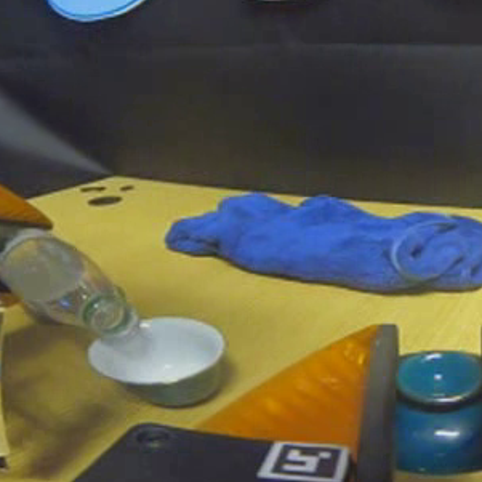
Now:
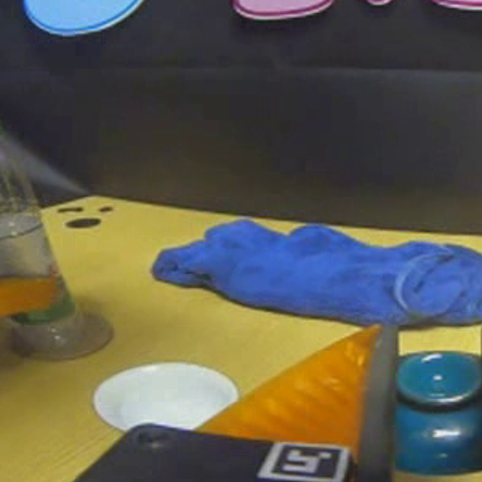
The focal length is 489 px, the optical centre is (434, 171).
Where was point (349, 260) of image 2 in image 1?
[354, 228]
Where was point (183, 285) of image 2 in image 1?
[193, 254]
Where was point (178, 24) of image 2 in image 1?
[191, 7]
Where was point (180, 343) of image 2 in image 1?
[187, 306]
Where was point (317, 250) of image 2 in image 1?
[324, 220]
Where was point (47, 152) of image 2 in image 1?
[68, 135]
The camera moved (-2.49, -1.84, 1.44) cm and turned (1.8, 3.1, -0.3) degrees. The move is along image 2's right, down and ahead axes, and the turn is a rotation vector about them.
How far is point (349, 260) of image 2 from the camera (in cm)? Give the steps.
Match in image 1: (354, 228)
Lens distortion: too large to triangulate
Estimated depth ≈ 47.5 cm
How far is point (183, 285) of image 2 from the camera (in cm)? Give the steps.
Match in image 1: (193, 254)
Lens distortion: too large to triangulate
Estimated depth ≈ 43.0 cm
